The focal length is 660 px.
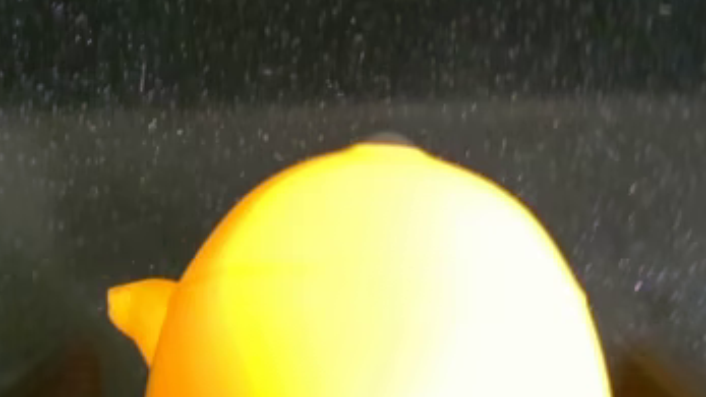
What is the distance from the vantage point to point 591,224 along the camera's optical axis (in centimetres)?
22.9

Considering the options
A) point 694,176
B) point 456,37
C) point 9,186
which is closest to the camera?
point 9,186

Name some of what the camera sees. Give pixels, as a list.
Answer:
- toy [375,353]

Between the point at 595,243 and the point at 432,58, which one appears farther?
the point at 432,58

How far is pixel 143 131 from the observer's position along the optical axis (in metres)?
0.232

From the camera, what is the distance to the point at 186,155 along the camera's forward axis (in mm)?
229

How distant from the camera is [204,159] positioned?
229 mm

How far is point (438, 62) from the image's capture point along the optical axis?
25.4cm

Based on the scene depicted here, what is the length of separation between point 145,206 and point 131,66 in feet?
0.197

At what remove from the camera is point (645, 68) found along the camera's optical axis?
0.846 ft

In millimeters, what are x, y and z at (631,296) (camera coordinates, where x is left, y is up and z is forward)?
(-89, -31, 219)

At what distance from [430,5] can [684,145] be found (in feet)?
0.355

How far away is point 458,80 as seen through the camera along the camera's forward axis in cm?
25.0

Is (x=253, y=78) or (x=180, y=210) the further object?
(x=253, y=78)

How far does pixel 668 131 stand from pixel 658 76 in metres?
0.024

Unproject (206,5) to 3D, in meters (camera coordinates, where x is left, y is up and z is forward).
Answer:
(0.059, 0.078, 0.259)

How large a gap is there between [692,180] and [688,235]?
0.022 metres

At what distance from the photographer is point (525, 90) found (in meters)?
0.250
